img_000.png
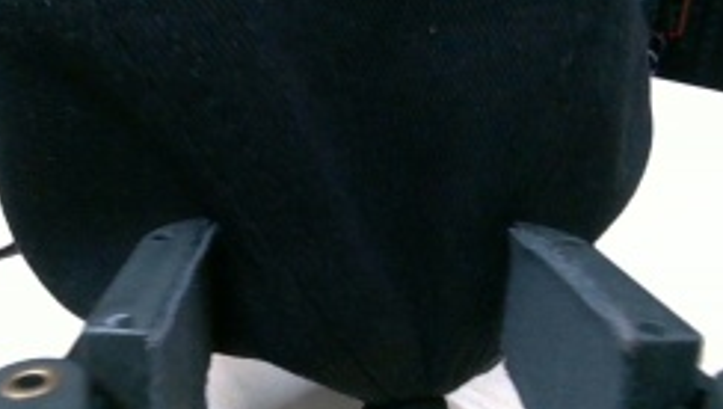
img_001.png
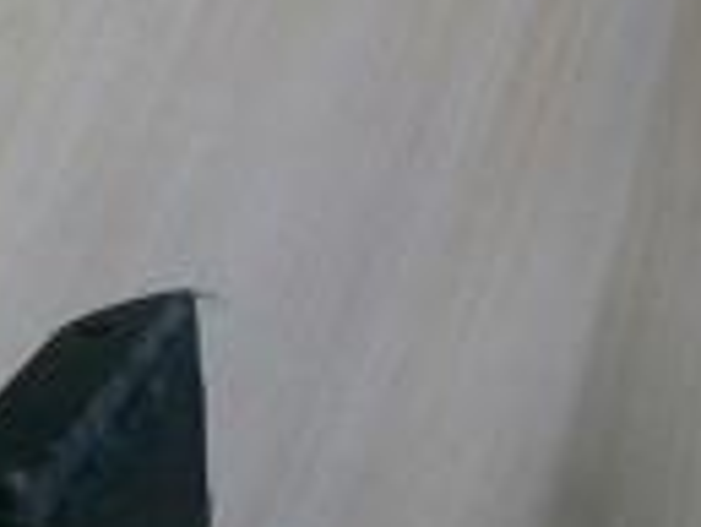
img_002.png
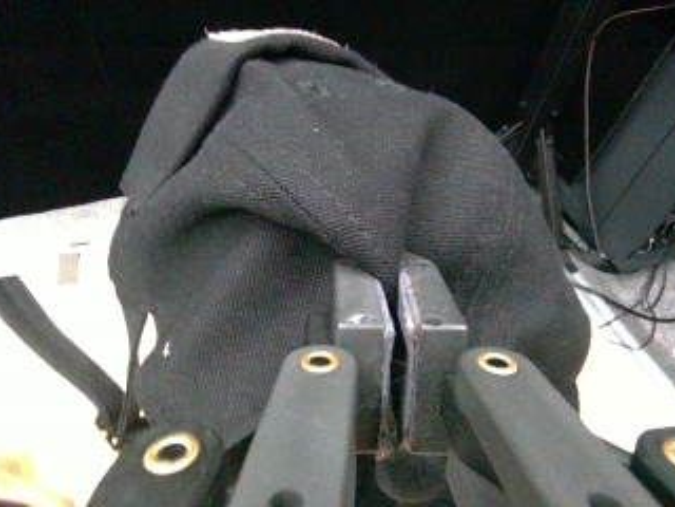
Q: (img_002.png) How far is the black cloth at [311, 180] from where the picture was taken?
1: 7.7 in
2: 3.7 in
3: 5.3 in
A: 2
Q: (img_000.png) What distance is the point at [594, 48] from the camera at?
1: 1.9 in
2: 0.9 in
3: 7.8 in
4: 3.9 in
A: 4
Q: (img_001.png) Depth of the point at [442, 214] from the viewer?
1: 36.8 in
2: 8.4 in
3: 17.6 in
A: 2
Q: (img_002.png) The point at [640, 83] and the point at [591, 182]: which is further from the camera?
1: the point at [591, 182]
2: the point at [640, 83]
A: 1
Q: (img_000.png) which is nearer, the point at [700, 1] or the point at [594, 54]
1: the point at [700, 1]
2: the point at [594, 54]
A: 2
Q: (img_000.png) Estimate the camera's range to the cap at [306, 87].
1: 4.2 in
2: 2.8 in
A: 1
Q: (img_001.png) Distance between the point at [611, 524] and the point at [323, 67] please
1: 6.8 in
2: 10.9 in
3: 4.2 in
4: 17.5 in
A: 3
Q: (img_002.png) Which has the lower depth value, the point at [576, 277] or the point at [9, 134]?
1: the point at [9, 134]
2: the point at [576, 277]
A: 1
